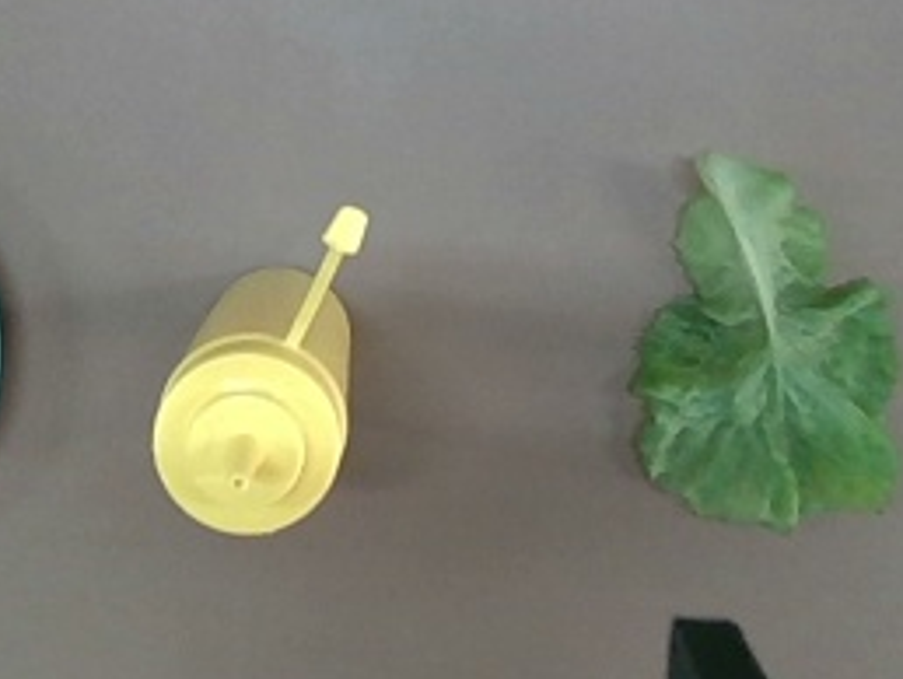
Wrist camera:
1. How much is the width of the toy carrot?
This photo doesn't show any toy carrot.
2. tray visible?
Nope.
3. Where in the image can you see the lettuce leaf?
x=768, y=355
